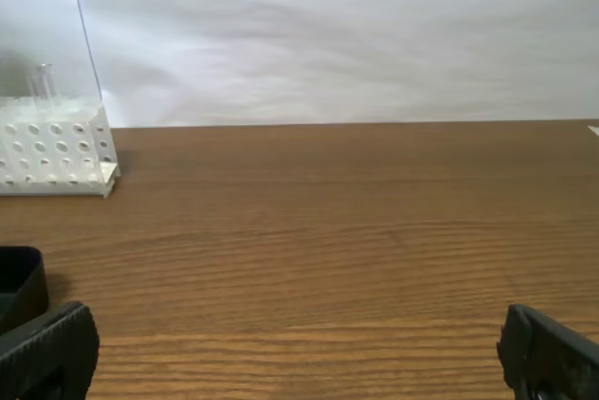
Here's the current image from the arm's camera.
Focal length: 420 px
jaw tips to the rack near x=14, y=146 forward along the gripper's pointing direction	12.7 inches
